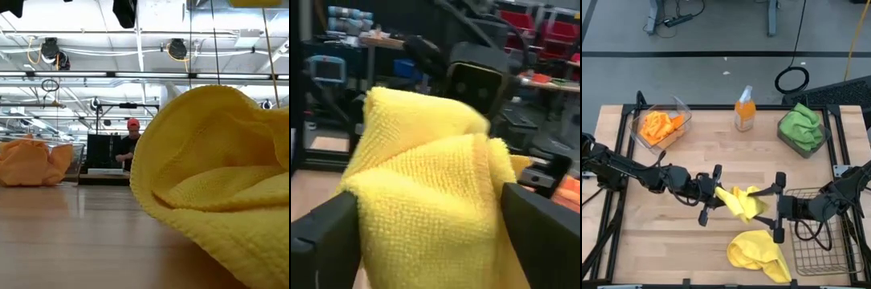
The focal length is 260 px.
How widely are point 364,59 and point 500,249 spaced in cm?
266.1

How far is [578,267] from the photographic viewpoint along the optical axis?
67 millimetres

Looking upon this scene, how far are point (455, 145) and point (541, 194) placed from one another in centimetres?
15.4

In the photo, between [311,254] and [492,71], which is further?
[492,71]

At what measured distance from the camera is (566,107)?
139.72 inches

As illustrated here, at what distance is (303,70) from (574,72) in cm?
403.7

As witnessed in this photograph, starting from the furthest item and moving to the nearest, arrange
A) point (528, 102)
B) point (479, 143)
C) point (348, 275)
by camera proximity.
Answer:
point (528, 102) > point (479, 143) > point (348, 275)

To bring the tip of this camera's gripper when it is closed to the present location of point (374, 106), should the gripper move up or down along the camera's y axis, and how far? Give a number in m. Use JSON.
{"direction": "up", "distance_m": 0.035}

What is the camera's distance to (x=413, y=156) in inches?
3.92

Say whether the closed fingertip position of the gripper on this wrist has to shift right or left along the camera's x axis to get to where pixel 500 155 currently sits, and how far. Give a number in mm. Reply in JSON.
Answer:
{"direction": "right", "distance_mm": 24}

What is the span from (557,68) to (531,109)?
696mm

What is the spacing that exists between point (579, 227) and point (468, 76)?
5.97 inches

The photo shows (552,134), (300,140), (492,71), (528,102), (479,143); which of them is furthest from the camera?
(528,102)

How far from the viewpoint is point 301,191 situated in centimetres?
53.5

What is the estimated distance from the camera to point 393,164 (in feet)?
0.320

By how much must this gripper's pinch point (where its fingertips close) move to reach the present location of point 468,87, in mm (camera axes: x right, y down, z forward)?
(24, -64, 99)

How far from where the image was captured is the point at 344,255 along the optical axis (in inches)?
2.84

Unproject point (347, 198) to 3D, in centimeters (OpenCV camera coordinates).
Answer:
(-2.8, 1.7, 8.1)

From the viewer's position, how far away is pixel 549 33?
4207 millimetres

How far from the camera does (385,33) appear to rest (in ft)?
9.054

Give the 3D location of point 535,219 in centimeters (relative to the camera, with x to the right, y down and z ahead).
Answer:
(3.1, 2.3, 8.3)

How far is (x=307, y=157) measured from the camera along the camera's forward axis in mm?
620

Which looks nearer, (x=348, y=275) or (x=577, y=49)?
(x=348, y=275)

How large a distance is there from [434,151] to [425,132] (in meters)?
0.011

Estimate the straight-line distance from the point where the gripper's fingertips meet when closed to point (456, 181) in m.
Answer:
0.015

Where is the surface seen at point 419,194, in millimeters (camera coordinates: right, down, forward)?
(-6, 17, 90)

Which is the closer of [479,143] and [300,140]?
[479,143]
